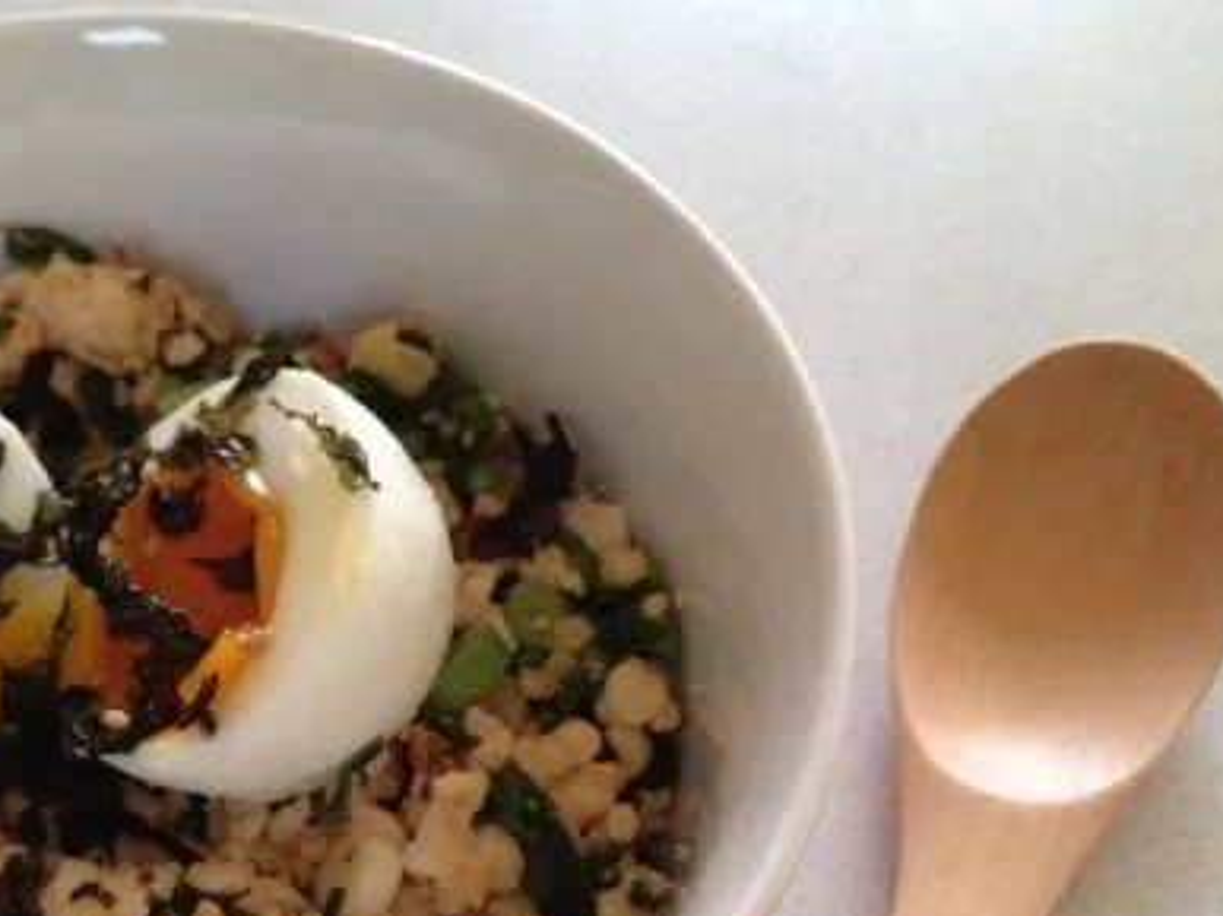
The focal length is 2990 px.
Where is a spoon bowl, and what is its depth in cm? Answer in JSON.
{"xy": [1075, 575], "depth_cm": 31.8}
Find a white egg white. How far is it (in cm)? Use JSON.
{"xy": [321, 606], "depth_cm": 29.3}
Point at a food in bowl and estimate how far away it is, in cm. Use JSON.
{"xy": [64, 800], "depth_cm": 31.1}
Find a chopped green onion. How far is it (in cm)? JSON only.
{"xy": [543, 851], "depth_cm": 30.3}
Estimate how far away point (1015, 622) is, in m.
0.32
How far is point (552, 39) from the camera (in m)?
0.39
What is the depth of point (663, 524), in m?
0.31
